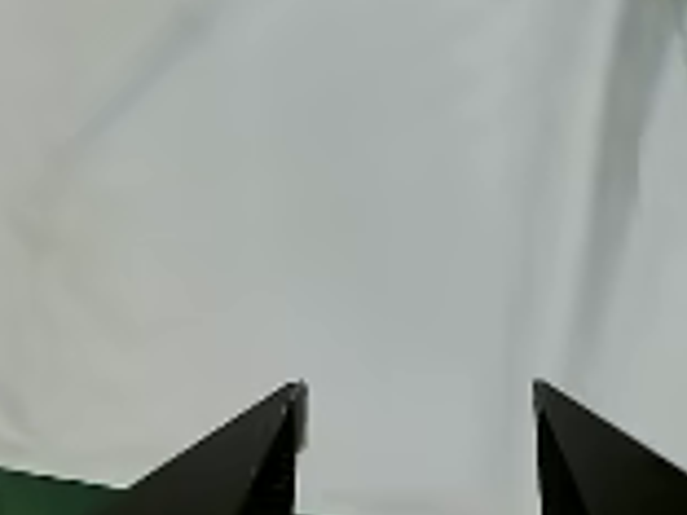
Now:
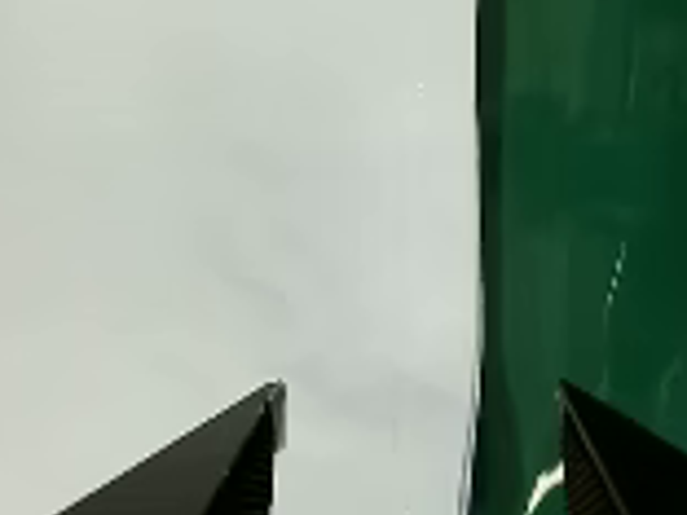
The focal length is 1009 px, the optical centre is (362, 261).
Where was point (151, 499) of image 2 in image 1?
on the gripper
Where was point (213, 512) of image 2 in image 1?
on the gripper
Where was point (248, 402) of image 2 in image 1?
on the gripper
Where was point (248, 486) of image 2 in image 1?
on the gripper
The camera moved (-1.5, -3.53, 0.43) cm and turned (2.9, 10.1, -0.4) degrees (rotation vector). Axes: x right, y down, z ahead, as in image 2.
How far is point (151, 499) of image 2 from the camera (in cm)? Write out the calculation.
Match in image 1: it moves with the camera, so can't triangulate
Depth: about 12.0 cm
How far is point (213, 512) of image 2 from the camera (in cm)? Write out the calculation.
Match in image 1: it moves with the camera, so can't triangulate
Depth: about 12.8 cm
